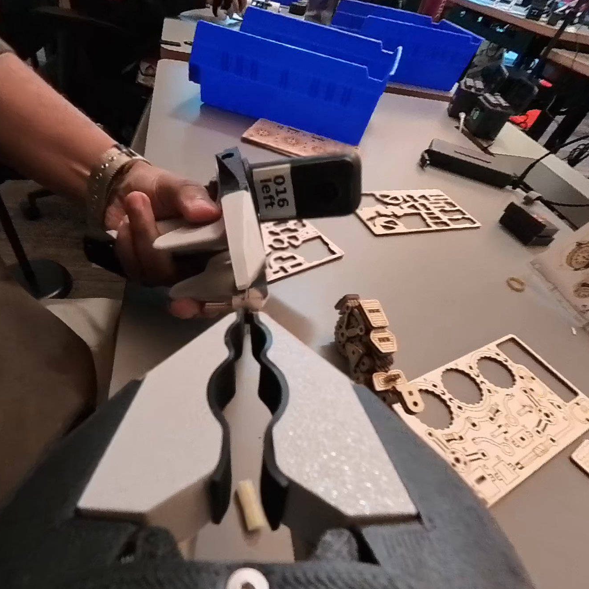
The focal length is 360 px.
From where the picture was taken, the short dowel at (250, 507) is about eighteen centimetres away.
Seen from the camera, the grey table at (423, 288) lies at a depth of thirty-eight centimetres.
The estimated depth of the partly built wooden model at (363, 334) from the camera is twenty-six centimetres.
The range from the camera to the spot at (315, 324) is thirty-one centimetres.
The z-distance from the camera to the spot at (542, 476) is twenty-five centimetres.
